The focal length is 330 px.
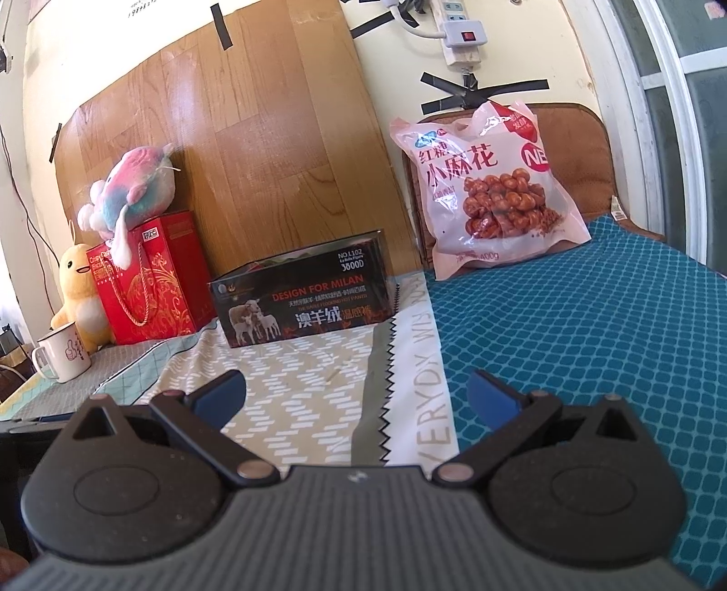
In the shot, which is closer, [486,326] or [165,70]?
[486,326]

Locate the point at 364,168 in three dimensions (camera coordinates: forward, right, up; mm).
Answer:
(490, 15, 185)

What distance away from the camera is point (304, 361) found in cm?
30.0

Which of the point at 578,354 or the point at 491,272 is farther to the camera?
the point at 491,272

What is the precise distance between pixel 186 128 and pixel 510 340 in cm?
59.1

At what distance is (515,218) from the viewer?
35.9 centimetres

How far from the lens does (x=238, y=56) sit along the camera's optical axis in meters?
0.45

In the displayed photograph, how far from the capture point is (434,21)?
41.1 centimetres

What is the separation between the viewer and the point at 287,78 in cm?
45.5

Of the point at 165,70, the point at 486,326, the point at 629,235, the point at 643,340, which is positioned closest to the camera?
the point at 643,340

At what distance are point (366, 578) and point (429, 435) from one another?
0.479ft

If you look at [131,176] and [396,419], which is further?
[131,176]

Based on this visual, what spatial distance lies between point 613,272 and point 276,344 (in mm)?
363

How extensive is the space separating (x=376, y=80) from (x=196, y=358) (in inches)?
18.52

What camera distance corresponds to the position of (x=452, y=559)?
3.4cm

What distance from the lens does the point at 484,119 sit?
392 mm

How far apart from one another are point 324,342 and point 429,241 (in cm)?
25.9

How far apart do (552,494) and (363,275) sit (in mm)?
298

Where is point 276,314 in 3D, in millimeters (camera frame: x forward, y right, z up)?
(362, -84, -25)

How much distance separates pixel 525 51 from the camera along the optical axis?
0.41 metres

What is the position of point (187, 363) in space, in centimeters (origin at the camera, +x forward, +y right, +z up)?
(36.9, -20.1, -8.6)

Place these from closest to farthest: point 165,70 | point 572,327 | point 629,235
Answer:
point 572,327 → point 629,235 → point 165,70

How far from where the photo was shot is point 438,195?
40.3cm
